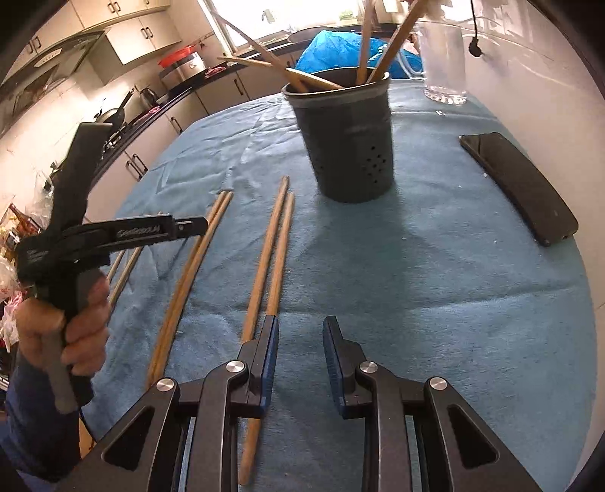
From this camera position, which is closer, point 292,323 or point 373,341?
point 373,341

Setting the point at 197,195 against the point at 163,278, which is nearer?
the point at 163,278

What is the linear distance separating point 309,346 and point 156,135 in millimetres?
1405

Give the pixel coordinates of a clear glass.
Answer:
(444, 57)

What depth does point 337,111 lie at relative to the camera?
12.2cm

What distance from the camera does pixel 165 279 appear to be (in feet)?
0.697

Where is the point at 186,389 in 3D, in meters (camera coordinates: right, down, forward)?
(-0.041, 0.046, 0.068)

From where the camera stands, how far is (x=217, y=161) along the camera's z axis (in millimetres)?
318

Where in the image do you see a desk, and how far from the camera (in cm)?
(473, 303), 11.8 cm

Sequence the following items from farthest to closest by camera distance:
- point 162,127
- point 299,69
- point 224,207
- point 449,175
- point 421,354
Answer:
point 162,127 → point 299,69 → point 224,207 → point 449,175 → point 421,354

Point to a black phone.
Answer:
(522, 186)

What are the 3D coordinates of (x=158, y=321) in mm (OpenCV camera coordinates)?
(-132, 56, 185)

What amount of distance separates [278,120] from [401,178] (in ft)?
0.819

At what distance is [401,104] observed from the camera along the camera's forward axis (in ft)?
0.905

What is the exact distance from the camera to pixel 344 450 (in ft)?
0.317

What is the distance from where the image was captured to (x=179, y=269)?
0.213m

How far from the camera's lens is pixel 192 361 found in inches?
6.06

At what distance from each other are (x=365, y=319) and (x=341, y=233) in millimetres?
71

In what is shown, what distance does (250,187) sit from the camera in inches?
9.79

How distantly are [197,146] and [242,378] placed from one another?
1.514 ft

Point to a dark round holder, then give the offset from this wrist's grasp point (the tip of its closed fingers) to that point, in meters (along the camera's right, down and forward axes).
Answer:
[348,144], offset (0.034, -0.118, 0.015)
